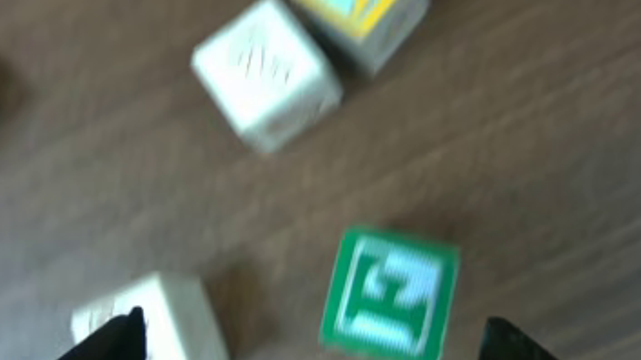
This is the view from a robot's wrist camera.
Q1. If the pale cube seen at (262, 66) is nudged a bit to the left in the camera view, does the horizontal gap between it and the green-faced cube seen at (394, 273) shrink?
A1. no

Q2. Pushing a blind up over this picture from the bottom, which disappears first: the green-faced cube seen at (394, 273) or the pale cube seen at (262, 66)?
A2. the green-faced cube

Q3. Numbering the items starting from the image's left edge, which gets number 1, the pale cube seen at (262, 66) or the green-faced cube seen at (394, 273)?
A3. the pale cube

